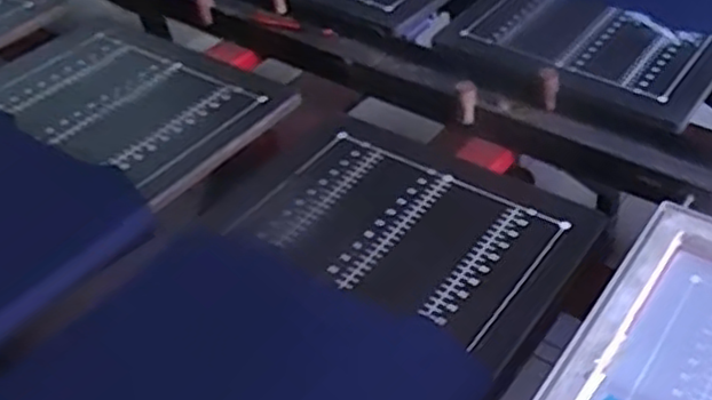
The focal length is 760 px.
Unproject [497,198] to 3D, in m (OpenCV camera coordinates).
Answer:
(0.164, -0.002, 0.870)

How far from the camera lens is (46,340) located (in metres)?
0.814

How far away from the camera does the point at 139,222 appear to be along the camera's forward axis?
3.048ft

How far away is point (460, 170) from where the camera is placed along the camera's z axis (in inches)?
36.20

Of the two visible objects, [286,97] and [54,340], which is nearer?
[54,340]

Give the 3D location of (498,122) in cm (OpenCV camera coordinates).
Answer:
(18.5, -10.0, 97.8)

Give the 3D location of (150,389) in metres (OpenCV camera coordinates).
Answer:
(-0.182, 0.179, 0.775)

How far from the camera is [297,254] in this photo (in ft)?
2.752

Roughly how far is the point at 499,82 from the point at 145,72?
469mm

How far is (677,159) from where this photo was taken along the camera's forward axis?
0.858m

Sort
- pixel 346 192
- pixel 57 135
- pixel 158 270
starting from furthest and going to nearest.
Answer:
pixel 57 135
pixel 346 192
pixel 158 270

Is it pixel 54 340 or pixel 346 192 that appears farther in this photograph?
pixel 346 192

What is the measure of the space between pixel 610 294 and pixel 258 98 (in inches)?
21.16

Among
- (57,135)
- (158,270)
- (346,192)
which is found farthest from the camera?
(57,135)

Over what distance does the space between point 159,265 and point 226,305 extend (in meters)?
0.071

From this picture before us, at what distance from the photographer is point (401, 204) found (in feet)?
2.877

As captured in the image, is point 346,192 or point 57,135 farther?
point 57,135

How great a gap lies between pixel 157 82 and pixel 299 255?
1.323 ft

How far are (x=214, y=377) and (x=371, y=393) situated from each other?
0.488ft

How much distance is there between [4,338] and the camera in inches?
33.97

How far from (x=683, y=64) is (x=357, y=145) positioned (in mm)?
463

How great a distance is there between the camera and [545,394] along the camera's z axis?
0.642 m

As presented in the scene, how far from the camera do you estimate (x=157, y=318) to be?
77.8cm
